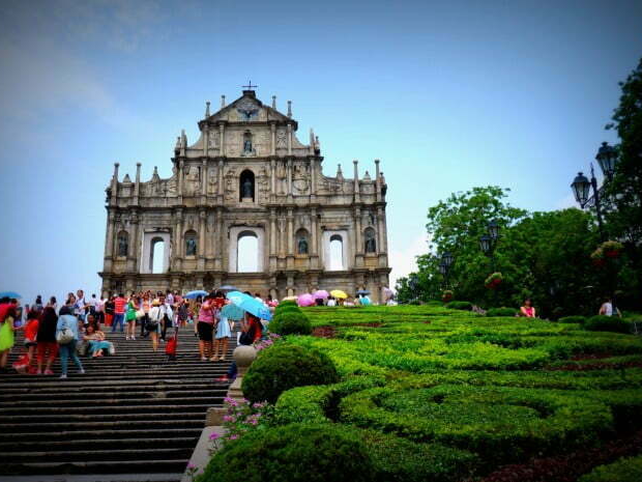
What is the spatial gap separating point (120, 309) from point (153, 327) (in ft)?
23.0

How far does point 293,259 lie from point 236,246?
15.7 feet

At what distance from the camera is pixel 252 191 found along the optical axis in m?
40.6

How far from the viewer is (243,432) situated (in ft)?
19.8

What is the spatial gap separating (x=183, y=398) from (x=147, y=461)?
2.28 m

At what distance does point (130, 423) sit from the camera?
851 centimetres

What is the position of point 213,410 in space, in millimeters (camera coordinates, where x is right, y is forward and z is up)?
(-1686, 7901, -2668)

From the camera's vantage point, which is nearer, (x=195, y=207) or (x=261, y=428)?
(x=261, y=428)

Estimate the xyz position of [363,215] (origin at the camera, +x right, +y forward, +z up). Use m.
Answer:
(3.33, 39.15, 2.02)

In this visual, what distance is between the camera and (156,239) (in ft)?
128

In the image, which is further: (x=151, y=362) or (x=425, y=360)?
(x=151, y=362)

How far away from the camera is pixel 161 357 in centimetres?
1382

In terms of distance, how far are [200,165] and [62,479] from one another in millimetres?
34974

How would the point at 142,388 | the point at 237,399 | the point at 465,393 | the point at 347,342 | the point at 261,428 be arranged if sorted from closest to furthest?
the point at 261,428 < the point at 465,393 < the point at 237,399 < the point at 142,388 < the point at 347,342

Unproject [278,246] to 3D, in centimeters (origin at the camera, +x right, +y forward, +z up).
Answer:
(-328, 3832, -39)

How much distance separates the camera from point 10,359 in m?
14.3

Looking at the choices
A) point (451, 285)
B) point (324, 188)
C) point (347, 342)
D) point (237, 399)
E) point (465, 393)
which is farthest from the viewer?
point (324, 188)

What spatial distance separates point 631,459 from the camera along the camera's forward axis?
420cm

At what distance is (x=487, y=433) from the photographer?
187 inches

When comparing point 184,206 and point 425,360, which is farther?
point 184,206

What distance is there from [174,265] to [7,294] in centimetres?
2174

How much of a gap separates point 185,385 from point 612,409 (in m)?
7.72

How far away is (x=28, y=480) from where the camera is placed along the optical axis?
6.84 m
